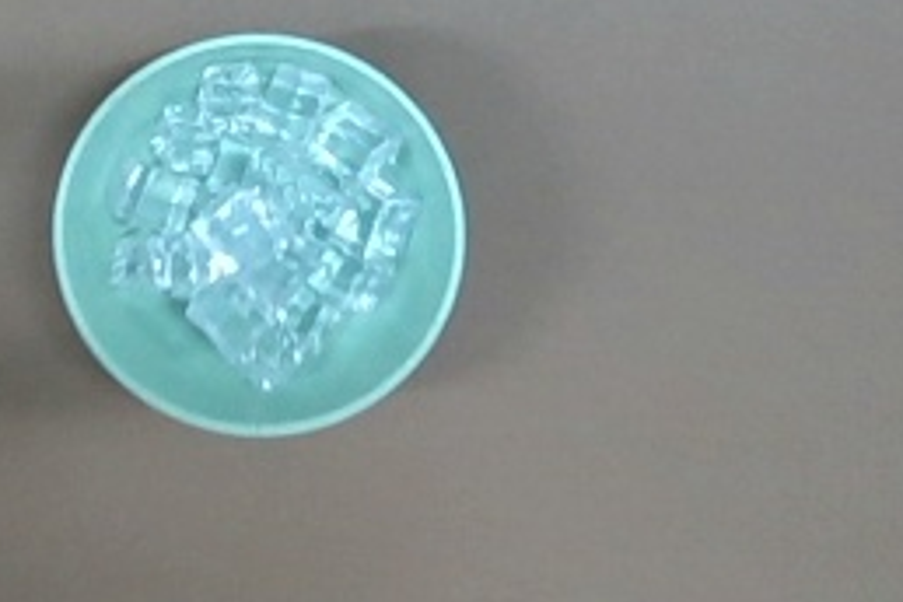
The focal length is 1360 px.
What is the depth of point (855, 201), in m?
0.489
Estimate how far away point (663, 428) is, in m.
0.506
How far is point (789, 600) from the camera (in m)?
0.519
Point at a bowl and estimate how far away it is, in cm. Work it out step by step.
Pixel: (141, 334)
Opposite edges: (54, 236), (463, 236)
Apparent size = 463 - 54 = 409 px
Real size ≈ 13.5 cm
Distance = focal length * real size / apparent size = 1360 * 13.5 / 409 = 44.9 cm
